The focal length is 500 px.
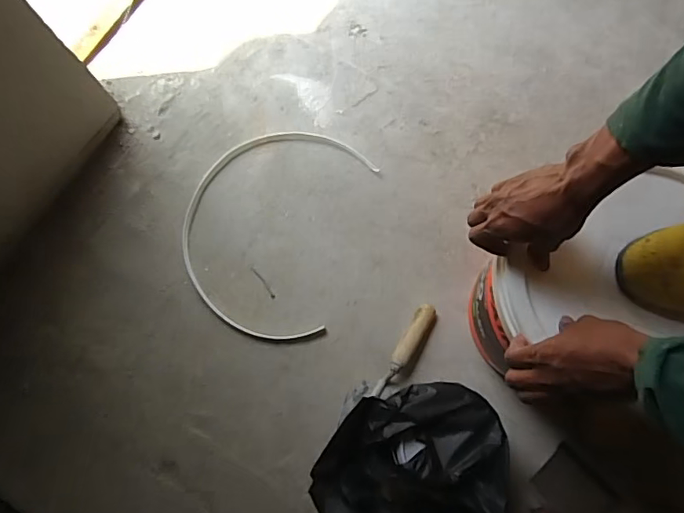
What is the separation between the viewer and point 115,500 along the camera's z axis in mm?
885

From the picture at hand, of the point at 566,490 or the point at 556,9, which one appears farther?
the point at 556,9

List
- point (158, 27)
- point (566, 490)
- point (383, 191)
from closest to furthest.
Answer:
1. point (566, 490)
2. point (383, 191)
3. point (158, 27)

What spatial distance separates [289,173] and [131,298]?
1.303 feet

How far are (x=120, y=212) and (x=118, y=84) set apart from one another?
300 millimetres

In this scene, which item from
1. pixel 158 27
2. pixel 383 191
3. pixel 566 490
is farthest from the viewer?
pixel 158 27

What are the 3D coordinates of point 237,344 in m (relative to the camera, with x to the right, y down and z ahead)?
(-0.196, 0.165, 0.932)

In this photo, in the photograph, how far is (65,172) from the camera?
1018 millimetres

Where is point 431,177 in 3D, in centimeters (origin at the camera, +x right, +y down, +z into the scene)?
(18.2, -15.9, 99.9)

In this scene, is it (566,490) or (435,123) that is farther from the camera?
(435,123)

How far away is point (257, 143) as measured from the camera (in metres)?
1.027

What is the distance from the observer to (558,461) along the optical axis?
2.787ft

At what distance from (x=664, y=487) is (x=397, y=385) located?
0.474 m

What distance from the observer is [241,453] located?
0.901 m

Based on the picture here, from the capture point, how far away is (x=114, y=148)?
104.5 centimetres

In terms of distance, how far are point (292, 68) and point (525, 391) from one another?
84.8 centimetres

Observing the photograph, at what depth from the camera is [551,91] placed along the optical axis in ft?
3.385

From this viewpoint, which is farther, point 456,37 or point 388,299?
point 456,37

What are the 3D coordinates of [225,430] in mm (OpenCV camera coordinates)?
(-213, 318, 914)

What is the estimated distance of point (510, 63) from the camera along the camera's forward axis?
1058mm

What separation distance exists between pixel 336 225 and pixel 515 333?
0.508m

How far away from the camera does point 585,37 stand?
1.061m

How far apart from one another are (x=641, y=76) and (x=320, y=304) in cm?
81.6
